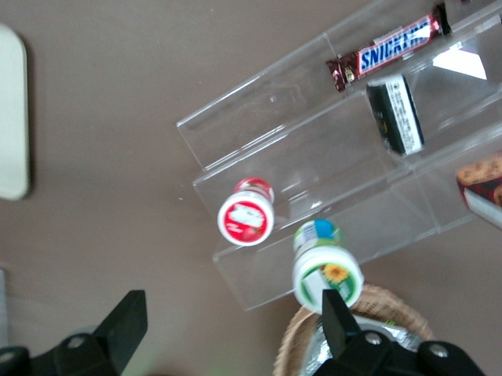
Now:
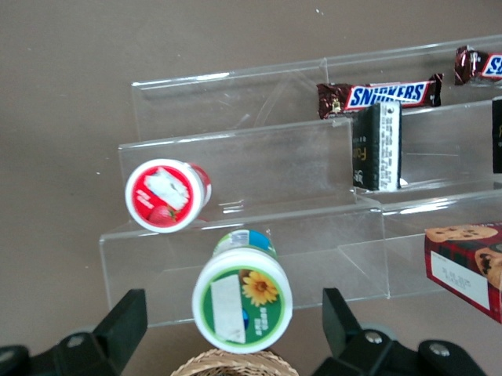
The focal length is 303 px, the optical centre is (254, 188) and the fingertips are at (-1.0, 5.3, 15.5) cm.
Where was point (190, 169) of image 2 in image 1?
[256, 197]
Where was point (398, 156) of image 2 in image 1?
[415, 119]
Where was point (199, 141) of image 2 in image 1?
[249, 157]
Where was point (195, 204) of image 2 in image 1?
[269, 219]
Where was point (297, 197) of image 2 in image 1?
[342, 171]
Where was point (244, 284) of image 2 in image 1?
[323, 274]
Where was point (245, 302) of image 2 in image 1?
[328, 284]
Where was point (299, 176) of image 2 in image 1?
[337, 154]
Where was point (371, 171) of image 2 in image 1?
[395, 140]
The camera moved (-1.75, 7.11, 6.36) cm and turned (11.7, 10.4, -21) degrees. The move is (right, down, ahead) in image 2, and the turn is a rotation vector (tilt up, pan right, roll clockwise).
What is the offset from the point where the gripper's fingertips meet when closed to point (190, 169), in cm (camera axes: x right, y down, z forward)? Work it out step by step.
Same point in image 1: (256, 197)
Lens distortion: small
With the camera's turn undone = (256, 197) rotated by (-11.7, -10.4, 21) degrees = (186, 249)
Disparity in y = 249 - 169 = 80 px
Pixels from centre = 249 - 188 = 61 px
Depth = (focal length × move down - pixels from centre × move ahead) / disparity = (303 × 7.11 - 61 × 6.36) / 80 = (2154.33 - 387.96) / 80 = 1766.37 / 80 = 22.1 cm
Right of the camera = (x - centre x) × depth / focal length = (190 - 254) × 22.1 / 303 = -4.7 cm
Down from the camera = (y - centre y) × depth / focal length = (169 - 188) × 22.1 / 303 = -1.4 cm
Offset = (right, down, depth) - fingertips = (-4.7, -1.4, 22.1) - (-1.0, 5.3, 15.5) = (-3.7, -6.7, 6.6) cm
Is that point where the fingertips would close? no
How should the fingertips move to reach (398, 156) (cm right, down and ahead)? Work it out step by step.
Same point in image 1: (415, 119)
Lens distortion: small
With the camera's turn undone = (415, 119) rotated by (-11.7, -10.4, 21) degrees = (352, 231)
Disparity in y = 231 - 156 = 75 px
Pixels from centre = 231 - 188 = 43 px
Depth = (focal length × move down - pixels from centre × move ahead) / disparity = (303 × 7.11 - 43 × 6.36) / 75 = (2154.33 - 273.48) / 75 = 1880.85 / 75 = 25.1 cm
Right of the camera = (x - centre x) × depth / focal length = (398 - 254) × 25.1 / 303 = 11.9 cm
Down from the camera = (y - centre y) × depth / focal length = (156 - 188) × 25.1 / 303 = -2.7 cm
Offset = (right, down, depth) - fingertips = (11.9, -2.7, 25.1) - (-1.0, 5.3, 15.5) = (12.9, -8.0, 9.6) cm
Is that point where the fingertips would close? no
